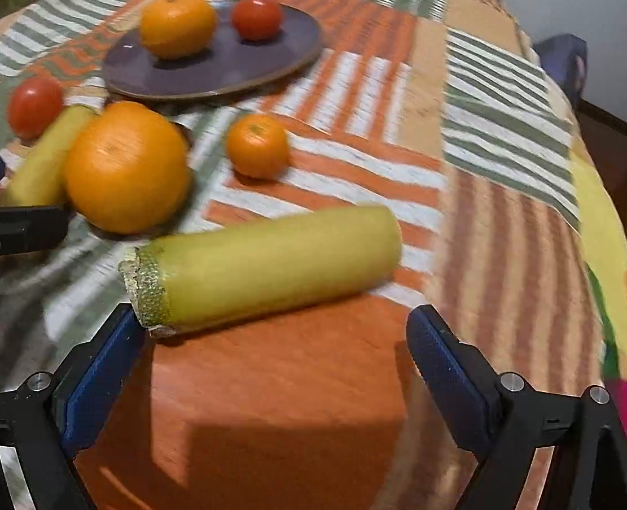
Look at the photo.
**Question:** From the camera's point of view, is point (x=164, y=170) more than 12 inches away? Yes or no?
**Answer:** no

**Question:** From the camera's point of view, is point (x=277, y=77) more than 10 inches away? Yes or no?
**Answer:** no

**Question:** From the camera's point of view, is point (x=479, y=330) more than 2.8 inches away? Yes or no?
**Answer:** yes

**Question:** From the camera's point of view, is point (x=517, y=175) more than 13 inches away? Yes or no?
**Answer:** no

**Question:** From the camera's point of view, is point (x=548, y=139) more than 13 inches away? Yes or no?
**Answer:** no

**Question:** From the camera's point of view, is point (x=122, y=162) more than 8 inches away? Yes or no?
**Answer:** no

